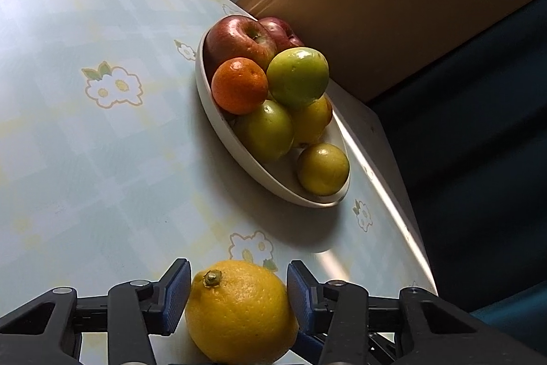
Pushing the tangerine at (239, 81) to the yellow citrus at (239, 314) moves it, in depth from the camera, closer
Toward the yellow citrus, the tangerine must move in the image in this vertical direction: down.
